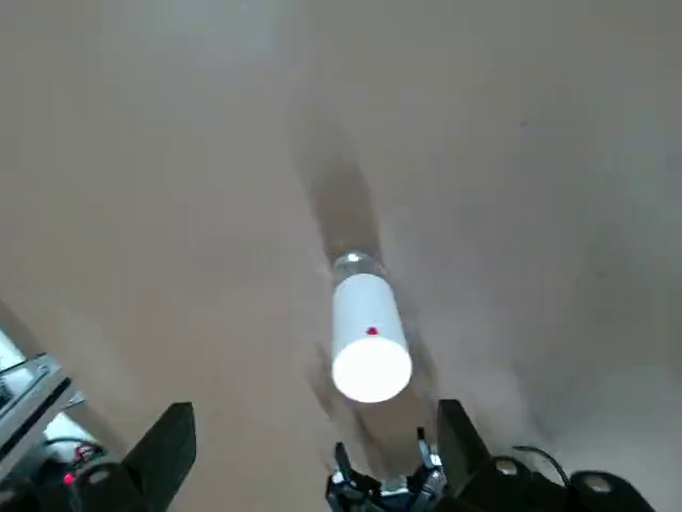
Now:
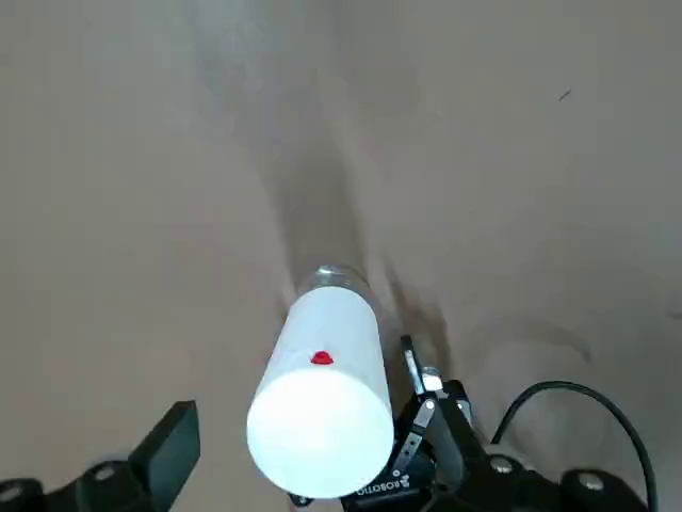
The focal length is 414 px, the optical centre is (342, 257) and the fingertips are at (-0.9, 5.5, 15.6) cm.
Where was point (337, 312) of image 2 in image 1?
[371, 294]
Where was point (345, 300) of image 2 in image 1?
[374, 284]
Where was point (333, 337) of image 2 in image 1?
[374, 314]
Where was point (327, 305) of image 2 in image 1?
[364, 289]
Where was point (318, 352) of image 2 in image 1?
[369, 327]
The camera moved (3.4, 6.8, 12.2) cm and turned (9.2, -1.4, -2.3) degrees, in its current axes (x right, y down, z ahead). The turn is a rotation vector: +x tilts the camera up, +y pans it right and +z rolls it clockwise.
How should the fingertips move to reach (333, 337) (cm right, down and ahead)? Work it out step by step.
Same point in image 1: (374, 314)
Lens distortion: small
Corrected for the turn = (374, 314) rotated by (-9.2, 1.4, 2.3) degrees = (382, 386)
Disparity in x = 382 - 333 = 49 px
Pixels from centre = 382 - 342 = 40 px
Depth = (focal length * move right - pixels from centre * move ahead) / disparity = (414 * 3.4 - 40 * 12.2) / 49 = (1407.6 - 488) / 49 = 919.6 / 49 = 18.8 cm
Right of the camera = (x - centre x) * depth / focal length = (333 - 342) * 18.8 / 414 = -0.4 cm
Down from the camera = (y - centre y) * depth / focal length = (337 - 257) * 18.8 / 414 = 3.6 cm
From the fingertips = (right, down, depth) - fingertips = (-0.4, 3.6, 18.8) - (-0.9, 5.5, 15.6) = (0.5, -1.9, 3.2) cm
Between the fingers? no
